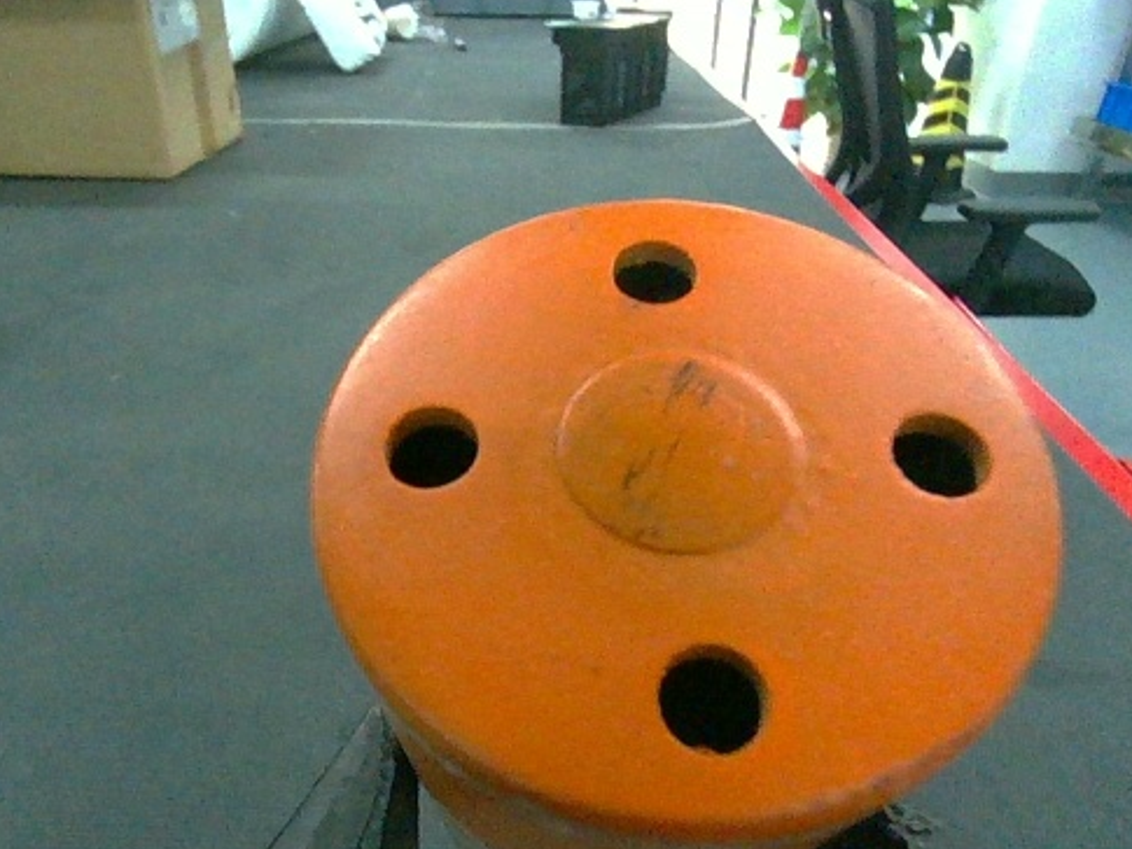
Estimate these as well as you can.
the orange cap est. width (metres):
0.050
